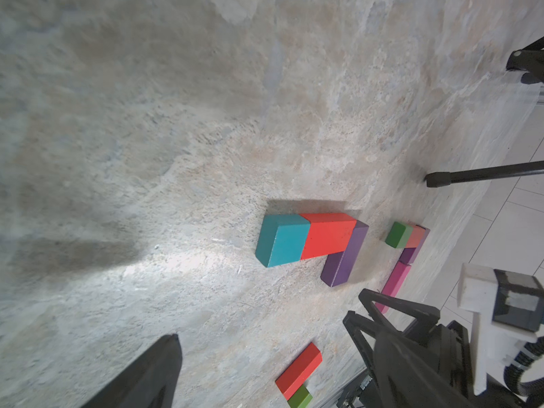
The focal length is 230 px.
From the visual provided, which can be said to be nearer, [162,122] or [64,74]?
[64,74]

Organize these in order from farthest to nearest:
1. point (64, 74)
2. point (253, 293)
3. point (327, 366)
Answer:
point (327, 366) > point (253, 293) > point (64, 74)

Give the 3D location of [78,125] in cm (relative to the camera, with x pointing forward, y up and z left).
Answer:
(7.9, 2.4, 6.4)

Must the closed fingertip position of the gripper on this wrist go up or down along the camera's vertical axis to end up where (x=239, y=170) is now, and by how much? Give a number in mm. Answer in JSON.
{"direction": "up", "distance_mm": 71}

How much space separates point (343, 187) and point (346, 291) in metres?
0.15

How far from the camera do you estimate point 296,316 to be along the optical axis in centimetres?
22.0

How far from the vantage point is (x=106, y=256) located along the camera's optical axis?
0.10 meters

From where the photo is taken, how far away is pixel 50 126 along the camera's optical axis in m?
0.07

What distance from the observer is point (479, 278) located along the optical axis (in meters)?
0.17

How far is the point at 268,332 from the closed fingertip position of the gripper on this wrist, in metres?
0.12

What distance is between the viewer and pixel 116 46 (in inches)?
3.05

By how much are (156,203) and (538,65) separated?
402 millimetres

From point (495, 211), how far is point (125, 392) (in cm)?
86.0

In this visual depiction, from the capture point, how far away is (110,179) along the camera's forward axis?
0.09m

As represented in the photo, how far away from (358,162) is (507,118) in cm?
47.5

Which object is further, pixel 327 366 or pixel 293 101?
pixel 327 366

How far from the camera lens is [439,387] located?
0.194ft

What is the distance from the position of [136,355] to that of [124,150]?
0.347 feet

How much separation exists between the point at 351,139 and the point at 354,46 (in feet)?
0.18

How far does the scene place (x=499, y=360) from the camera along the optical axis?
0.18m

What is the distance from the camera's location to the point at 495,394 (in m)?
0.18

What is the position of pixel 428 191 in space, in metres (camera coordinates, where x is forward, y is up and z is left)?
(0.317, 0.016, -0.223)

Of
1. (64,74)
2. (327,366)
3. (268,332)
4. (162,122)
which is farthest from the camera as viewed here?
(327,366)

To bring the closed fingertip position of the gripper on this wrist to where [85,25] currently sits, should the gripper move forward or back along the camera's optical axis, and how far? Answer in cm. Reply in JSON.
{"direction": "back", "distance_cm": 2.1}

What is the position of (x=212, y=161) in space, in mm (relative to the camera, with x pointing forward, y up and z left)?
(112, 19, 28)

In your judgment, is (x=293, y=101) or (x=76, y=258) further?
(x=293, y=101)

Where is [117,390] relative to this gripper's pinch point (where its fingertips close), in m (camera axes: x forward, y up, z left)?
(-0.029, 0.005, 0.047)
